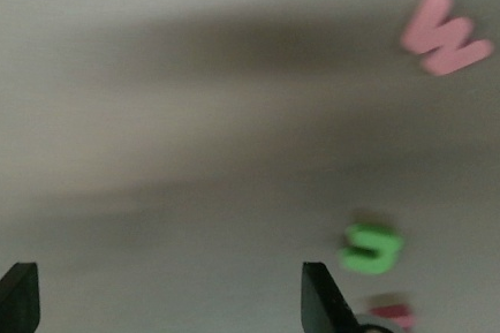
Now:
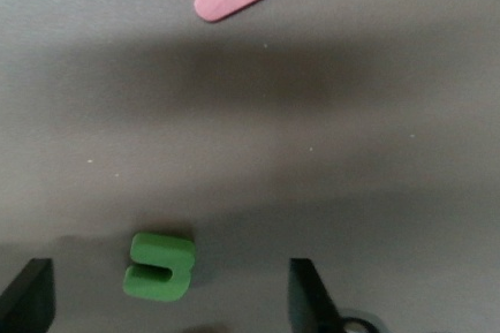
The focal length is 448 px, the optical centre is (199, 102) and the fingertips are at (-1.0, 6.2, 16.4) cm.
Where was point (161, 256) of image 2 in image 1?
[373, 241]
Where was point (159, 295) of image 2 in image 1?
[366, 269]
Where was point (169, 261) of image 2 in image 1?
[379, 245]
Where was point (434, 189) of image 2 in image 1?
out of view
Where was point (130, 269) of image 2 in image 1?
[346, 249]
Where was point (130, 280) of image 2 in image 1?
[345, 257]
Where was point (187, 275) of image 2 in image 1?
[391, 257]
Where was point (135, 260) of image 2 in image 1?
[351, 244]
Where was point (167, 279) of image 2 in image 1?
[374, 258]
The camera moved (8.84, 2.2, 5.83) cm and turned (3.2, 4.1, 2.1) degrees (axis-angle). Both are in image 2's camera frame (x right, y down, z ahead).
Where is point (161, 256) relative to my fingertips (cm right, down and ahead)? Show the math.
Match in image 1: (373, 241)
Lens distortion: small
With the camera's turn undone = (373, 241) rotated by (-3.2, -4.1, -2.1) degrees = (345, 259)
Disparity in x = 345 - 161 = 184 px
Pixels from centre = 345 - 199 = 146 px
Depth = (focal length * move right - pixels from centre * move ahead) / disparity = (448 * 8.84 - 146 * 5.83) / 184 = (3960.32 - 851.18) / 184 = 3109.14 / 184 = 16.9 cm
Right of the camera = (x - centre x) * depth / focal length = (161 - 199) * 16.9 / 448 = -1.4 cm
Down from the camera = (y - centre y) * depth / focal length = (256 - 102) * 16.9 / 448 = 5.8 cm
From the fingertips = (right, down, depth) - fingertips = (-1.4, 5.8, 16.9) - (-1.0, 6.2, 16.4) = (-0.4, -0.4, 0.5) cm
Is that point where the fingertips would close? maybe
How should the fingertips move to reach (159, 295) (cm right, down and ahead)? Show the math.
Match in image 1: (366, 269)
Lens distortion: small
With the camera's turn undone = (366, 269) rotated by (-3.2, -4.1, -2.1) degrees = (340, 288)
Disparity in x = 340 - 159 = 181 px
Pixels from centre = 340 - 199 = 141 px
Depth = (focal length * move right - pixels from centre * move ahead) / disparity = (448 * 8.84 - 141 * 5.83) / 181 = (3960.32 - 822.03) / 181 = 3138.29 / 181 = 17.3 cm
Right of the camera = (x - centre x) * depth / focal length = (159 - 199) * 17.3 / 448 = -1.5 cm
Down from the camera = (y - centre y) * depth / focal length = (295 - 102) * 17.3 / 448 = 7.5 cm
From the fingertips = (right, down, depth) - fingertips = (-1.5, 7.5, 17.3) - (-1.0, 6.2, 16.4) = (-0.5, 1.3, 0.9) cm
Is that point where the fingertips would close? maybe
